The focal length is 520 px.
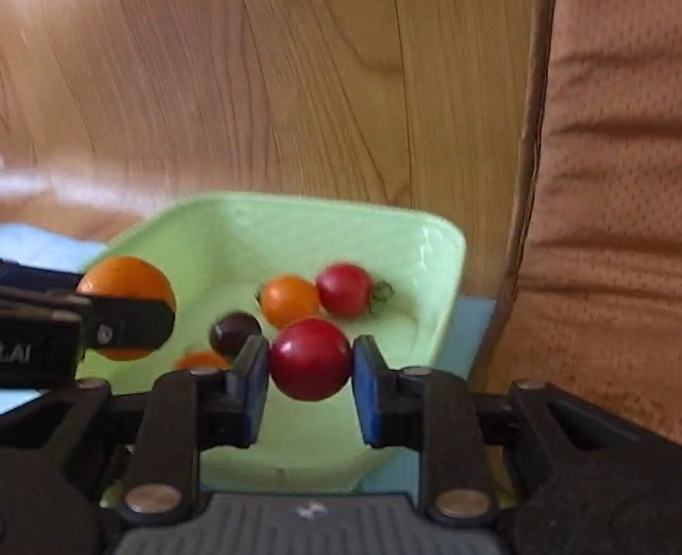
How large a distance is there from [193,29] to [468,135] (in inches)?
7.01

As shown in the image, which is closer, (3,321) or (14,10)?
(3,321)

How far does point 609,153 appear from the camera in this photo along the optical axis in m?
0.23

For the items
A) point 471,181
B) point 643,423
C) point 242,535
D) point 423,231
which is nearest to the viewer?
point 242,535

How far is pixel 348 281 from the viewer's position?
262 millimetres

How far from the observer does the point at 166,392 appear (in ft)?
0.29

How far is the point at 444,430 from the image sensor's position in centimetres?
7.8

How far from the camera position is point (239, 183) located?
1.156ft

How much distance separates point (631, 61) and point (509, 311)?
141 mm

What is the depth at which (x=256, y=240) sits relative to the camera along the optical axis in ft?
0.98

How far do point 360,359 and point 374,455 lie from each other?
0.03m

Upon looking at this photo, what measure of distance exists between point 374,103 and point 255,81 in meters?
0.08

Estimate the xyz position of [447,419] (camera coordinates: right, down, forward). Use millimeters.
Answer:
(17, 23, 82)

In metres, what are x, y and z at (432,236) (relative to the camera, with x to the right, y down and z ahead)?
(0.045, -0.020, 0.254)

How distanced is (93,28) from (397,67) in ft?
0.71

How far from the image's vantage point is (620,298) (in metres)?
0.25

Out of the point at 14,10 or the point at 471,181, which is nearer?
the point at 471,181

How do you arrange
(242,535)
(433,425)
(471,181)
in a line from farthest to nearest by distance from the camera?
(471,181)
(433,425)
(242,535)

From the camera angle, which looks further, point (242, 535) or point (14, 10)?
point (14, 10)

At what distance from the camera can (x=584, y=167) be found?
0.802 ft

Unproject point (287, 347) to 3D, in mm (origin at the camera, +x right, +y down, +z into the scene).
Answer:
(-14, 19, 137)

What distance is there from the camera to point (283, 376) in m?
0.14

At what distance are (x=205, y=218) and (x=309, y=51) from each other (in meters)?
0.12
